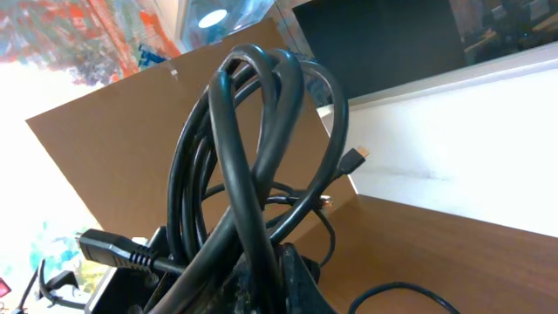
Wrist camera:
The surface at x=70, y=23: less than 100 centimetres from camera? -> No.
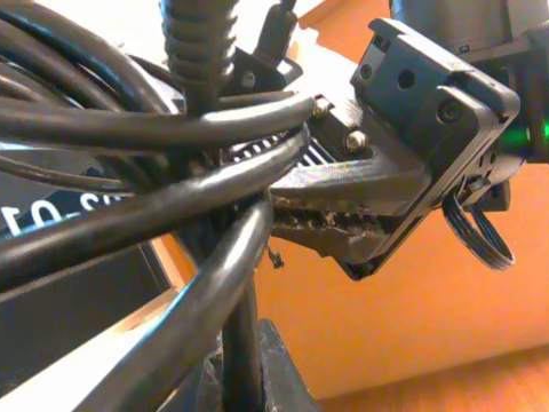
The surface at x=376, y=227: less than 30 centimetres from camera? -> Yes.
